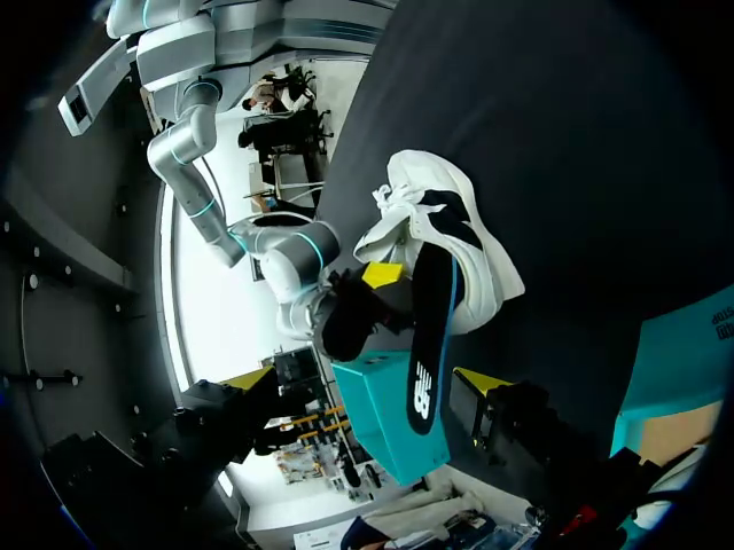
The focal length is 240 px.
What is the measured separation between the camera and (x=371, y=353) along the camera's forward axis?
28.26 inches

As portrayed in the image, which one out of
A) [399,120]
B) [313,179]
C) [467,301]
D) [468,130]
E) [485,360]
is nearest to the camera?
[467,301]

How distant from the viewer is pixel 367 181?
1.863 ft

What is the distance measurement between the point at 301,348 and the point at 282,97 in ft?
13.755

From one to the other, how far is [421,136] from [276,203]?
84.28 inches

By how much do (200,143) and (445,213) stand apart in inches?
21.75

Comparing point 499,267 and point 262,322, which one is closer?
point 499,267

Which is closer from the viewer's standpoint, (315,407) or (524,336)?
(524,336)

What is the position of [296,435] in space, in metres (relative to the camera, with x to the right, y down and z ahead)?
(-0.690, 1.566, 2.018)

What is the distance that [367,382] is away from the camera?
1.442ft

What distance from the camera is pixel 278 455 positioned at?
8.310ft

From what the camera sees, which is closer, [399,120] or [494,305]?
[494,305]

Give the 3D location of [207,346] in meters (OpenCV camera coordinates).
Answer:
(-2.097, 0.872, 2.646)

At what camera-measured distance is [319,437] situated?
2.387m

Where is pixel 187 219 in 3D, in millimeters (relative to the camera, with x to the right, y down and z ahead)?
(-2756, -959, 2945)

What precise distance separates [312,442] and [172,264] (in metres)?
3.102

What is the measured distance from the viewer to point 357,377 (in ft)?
2.594

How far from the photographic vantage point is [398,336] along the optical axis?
586 millimetres

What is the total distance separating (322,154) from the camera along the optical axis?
3.198 meters

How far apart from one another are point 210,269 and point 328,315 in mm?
3356

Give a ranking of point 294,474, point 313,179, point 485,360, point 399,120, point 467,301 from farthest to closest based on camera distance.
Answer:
point 313,179 → point 294,474 → point 399,120 → point 485,360 → point 467,301

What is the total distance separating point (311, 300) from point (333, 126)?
3081mm

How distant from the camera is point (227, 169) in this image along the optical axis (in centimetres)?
332.3
